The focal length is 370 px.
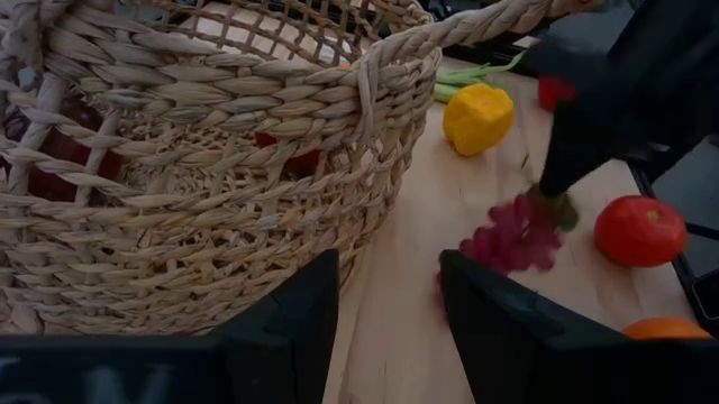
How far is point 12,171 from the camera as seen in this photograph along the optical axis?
15.1 cm

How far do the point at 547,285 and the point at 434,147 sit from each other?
214mm

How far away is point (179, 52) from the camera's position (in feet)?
0.461

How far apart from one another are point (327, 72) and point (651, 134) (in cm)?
23.1

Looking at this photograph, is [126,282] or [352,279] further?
[352,279]

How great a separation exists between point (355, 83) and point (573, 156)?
18.5cm

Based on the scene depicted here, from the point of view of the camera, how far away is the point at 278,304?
0.227 ft

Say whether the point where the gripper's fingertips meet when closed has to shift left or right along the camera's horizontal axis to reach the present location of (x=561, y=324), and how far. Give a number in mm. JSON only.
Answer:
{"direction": "right", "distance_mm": 25}

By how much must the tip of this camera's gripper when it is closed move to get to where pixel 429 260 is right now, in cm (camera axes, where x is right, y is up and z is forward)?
(5.7, -3.6, 25.3)

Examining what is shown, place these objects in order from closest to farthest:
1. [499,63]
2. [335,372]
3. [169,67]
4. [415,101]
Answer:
1. [169,67]
2. [415,101]
3. [335,372]
4. [499,63]

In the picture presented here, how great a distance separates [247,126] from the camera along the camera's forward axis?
0.160 m

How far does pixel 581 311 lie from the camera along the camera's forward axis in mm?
352

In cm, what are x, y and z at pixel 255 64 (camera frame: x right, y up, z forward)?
(-4.5, 5.9, 15.2)

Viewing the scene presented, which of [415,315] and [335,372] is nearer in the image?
[335,372]

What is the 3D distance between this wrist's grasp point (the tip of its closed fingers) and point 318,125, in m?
0.088

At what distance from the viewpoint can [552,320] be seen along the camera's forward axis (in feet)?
0.211

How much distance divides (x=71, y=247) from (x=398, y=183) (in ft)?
0.605

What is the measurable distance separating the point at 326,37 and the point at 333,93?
0.276 m

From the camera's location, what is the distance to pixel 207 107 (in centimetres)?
15.2

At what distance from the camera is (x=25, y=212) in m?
0.161

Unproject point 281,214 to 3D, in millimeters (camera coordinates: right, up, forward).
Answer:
(-43, -5, 193)

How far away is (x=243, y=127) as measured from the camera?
6.28 inches

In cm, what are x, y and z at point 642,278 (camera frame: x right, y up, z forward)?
(30.3, -8.0, 38.9)

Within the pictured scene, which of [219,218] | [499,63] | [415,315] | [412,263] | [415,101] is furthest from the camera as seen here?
[499,63]

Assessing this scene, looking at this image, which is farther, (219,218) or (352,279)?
(352,279)

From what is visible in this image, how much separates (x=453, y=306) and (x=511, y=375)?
0.090 ft

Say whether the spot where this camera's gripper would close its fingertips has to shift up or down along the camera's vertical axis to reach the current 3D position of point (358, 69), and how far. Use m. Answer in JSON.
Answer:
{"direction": "up", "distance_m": 0.082}
